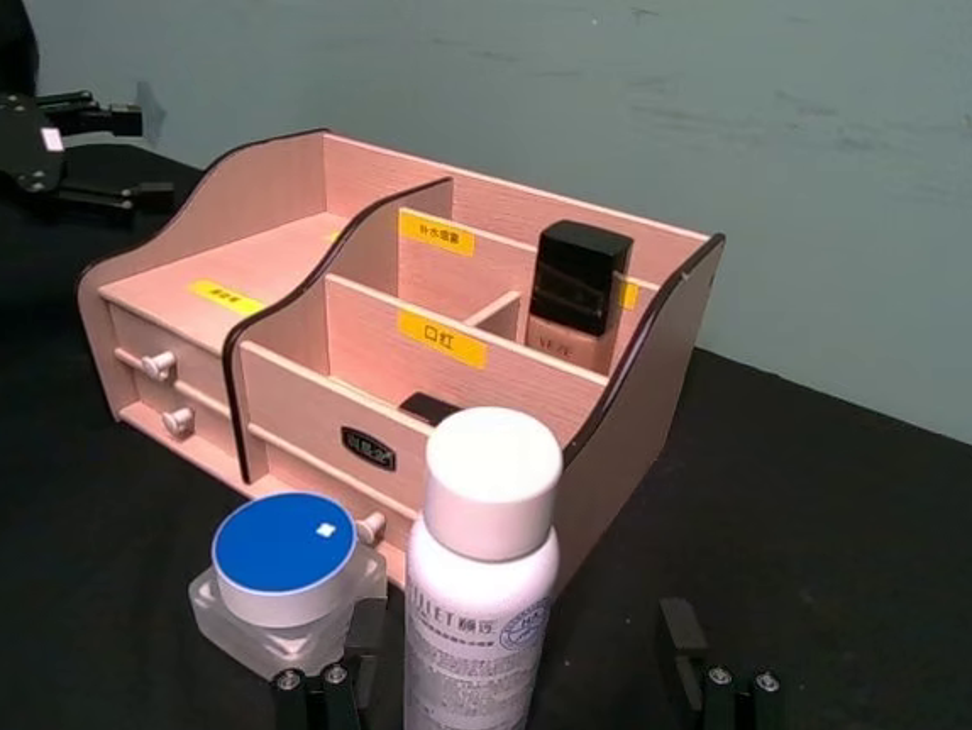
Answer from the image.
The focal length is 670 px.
In reality, the cap @ x=493, y=458 is 3 cm wide.
The bottle @ x=483, y=558 and the cap @ x=493, y=458 are 3 cm apart.
Width-wise, the blue lid comes in at 5 cm.
In camera coordinates, the cap @ x=493, y=458 has a depth of 17 cm.
Measured from the camera, the farther of the blue lid and the bottle @ x=483, y=558 is the blue lid.
